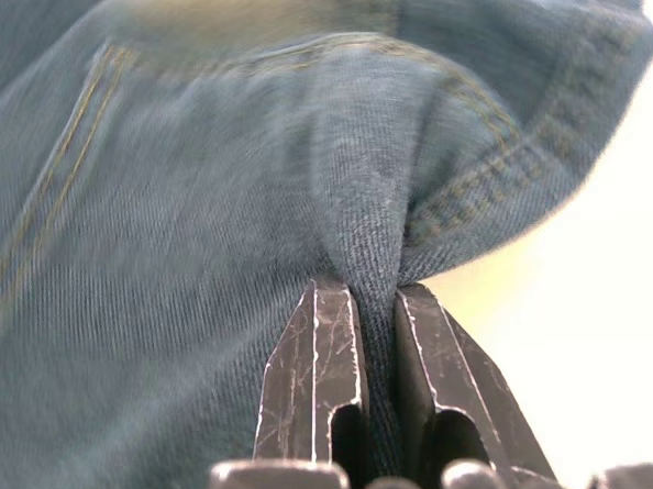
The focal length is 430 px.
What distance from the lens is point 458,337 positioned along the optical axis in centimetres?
7.2

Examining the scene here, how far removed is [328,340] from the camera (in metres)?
0.070

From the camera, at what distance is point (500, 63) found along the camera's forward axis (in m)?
0.120

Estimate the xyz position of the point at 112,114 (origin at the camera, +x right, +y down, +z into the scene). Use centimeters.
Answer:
(-7.2, -4.4, 14.6)

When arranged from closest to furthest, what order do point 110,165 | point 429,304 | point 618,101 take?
1. point 429,304
2. point 618,101
3. point 110,165

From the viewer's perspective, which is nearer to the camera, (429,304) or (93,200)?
(429,304)

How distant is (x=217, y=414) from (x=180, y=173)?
7.2 centimetres

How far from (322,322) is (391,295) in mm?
19

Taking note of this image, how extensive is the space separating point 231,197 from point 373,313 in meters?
0.057

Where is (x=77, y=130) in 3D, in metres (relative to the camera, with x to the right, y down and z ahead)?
(-0.084, -0.039, 0.146)

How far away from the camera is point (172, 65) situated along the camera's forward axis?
5.87 inches

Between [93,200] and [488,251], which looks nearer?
[488,251]

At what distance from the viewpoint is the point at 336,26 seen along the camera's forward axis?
13.9 cm

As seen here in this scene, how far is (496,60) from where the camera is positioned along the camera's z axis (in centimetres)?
12.0

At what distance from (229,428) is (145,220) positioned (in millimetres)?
66

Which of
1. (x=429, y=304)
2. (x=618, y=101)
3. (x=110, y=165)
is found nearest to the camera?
(x=429, y=304)

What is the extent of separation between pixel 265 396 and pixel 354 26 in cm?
12.0

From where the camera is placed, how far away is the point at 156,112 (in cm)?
14.3

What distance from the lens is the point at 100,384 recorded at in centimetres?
11.3

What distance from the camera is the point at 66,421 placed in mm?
112

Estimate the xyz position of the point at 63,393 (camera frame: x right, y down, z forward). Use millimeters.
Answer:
(-70, 40, 115)

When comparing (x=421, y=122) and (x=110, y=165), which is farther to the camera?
(x=110, y=165)

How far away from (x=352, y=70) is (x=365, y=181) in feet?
0.134
